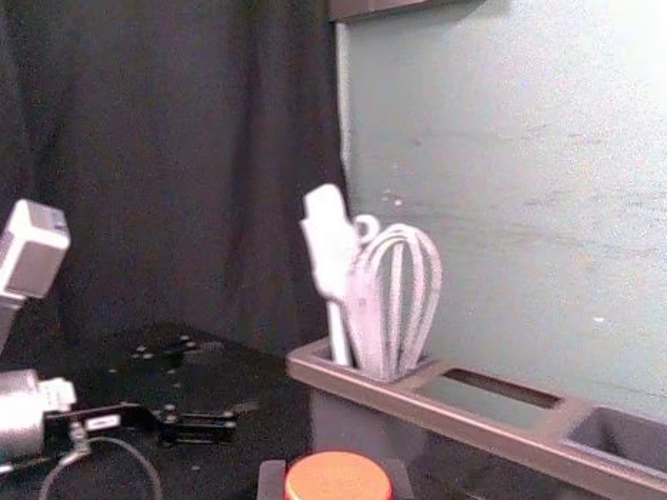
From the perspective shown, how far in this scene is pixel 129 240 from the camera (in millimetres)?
836

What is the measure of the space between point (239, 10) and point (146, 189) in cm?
30.6

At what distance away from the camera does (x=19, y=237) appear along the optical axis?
287mm

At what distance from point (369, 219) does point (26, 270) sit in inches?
7.94

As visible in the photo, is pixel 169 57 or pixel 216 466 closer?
pixel 216 466

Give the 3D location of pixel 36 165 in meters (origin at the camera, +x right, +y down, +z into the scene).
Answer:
(-0.402, -0.115, 0.736)

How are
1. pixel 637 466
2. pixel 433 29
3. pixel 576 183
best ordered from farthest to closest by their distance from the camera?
pixel 433 29 → pixel 576 183 → pixel 637 466

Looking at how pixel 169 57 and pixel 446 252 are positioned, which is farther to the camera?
pixel 446 252

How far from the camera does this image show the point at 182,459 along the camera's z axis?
1.669ft

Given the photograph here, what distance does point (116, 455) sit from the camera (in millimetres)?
507

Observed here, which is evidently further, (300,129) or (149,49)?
(300,129)

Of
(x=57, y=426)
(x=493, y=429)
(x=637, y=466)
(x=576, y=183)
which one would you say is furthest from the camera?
(x=576, y=183)

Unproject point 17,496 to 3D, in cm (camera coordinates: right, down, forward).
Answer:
(-26.5, 20.8, 44.4)

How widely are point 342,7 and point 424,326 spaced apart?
2.365 feet

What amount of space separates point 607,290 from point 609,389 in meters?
0.140

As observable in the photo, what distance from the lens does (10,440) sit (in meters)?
0.339

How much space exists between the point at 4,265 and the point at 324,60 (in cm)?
73.6

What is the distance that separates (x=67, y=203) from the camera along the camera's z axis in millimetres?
773

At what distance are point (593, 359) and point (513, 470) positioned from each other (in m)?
0.375

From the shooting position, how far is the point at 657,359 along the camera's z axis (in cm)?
74.8

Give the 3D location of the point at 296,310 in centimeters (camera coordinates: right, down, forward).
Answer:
(-6.8, 11.1, 101.7)

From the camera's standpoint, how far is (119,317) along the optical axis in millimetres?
846

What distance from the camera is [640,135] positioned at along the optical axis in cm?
72.2
